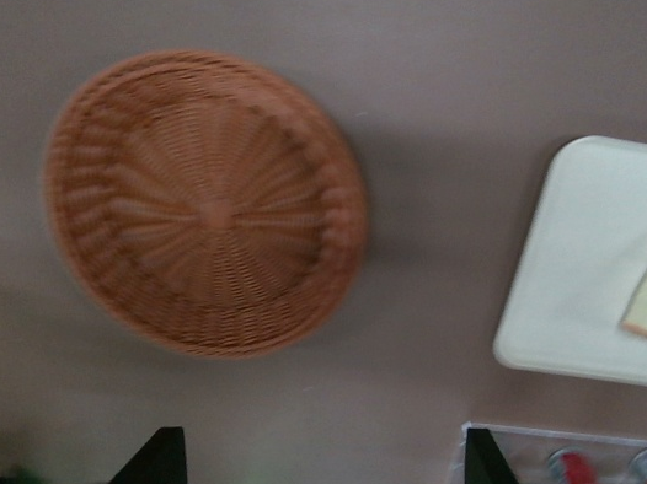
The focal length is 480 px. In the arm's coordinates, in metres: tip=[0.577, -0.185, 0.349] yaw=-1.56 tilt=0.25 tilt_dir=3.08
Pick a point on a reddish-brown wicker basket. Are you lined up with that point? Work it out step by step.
Reddish-brown wicker basket: at (207, 208)
Going straight down, the gripper lands at: (355, 210)
Offset right in the image ≈ -0.150 m
Offset up in the image ≈ -0.009 m
Image right, in the arm's axes = (cos(yaw), sin(yaw)) = (cos(-1.56), sin(-1.56)) = (0.011, -1.000)
Image up, in the arm's axes = (-sin(yaw), cos(yaw)) = (1.000, 0.011)
Move = offset right · image right + offset up · image up = -0.150 · (0.011, -1.000) + (-0.009) · (1.000, 0.011) = (-0.011, 0.150) m
Target = tip + move = (0.577, -0.185) + (-0.011, 0.150) = (0.566, -0.035) m
Length of the move = √((-0.011)² + 0.150²) = 0.150 m
Lined up (within 0.02 m)? 0.150 ≥ 0.02, so no
